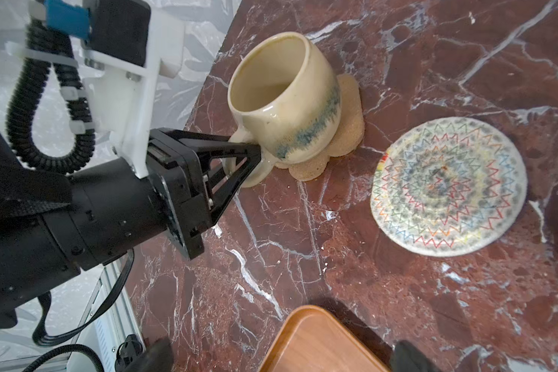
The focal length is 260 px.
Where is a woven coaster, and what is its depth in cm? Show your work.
Pixel: (449, 187)
Edges: (440, 257), (458, 116)
Apparent size = sqrt((458 - 440)^2 + (257 - 116)^2) = 142 px
Actual size ≈ 10.6 cm
Distance from the camera = focal length * actual size / apparent size = 260 * 10.6 / 142 = 19.4 cm
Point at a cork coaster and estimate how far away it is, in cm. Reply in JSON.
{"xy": [351, 122], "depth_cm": 26.5}
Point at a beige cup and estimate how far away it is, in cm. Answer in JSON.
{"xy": [290, 103], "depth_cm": 20.3}
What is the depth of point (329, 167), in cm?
27.9
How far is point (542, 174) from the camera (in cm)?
17.3
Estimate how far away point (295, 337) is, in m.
0.258
